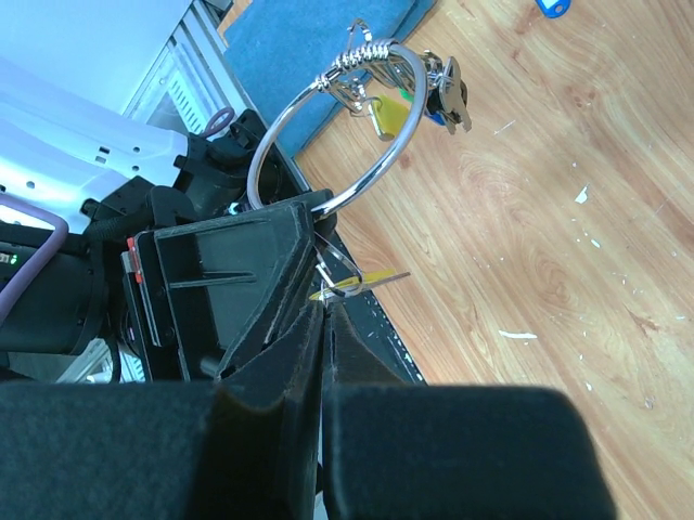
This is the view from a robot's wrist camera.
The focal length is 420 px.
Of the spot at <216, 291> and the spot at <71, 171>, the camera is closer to the spot at <216, 291>.
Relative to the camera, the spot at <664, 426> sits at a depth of 33.7 cm.
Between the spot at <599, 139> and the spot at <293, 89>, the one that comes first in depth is the spot at <599, 139>.
